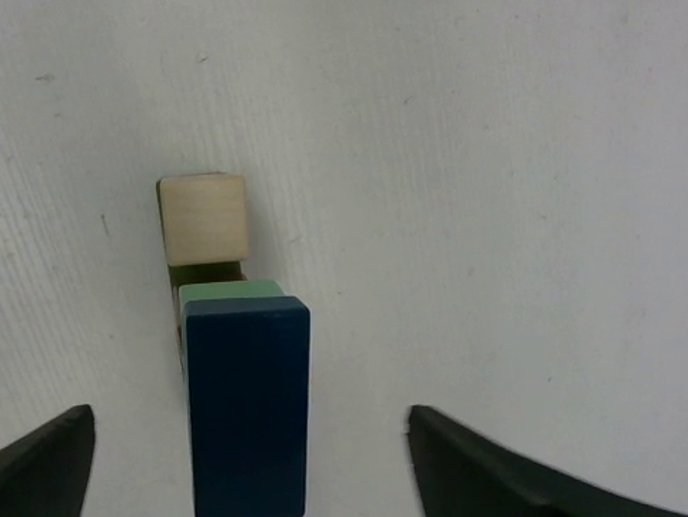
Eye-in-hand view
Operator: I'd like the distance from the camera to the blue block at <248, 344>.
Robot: Close to 143 mm.
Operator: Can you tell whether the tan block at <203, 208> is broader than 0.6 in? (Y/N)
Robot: Y
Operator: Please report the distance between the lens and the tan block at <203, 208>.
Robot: Depth: 192 mm.
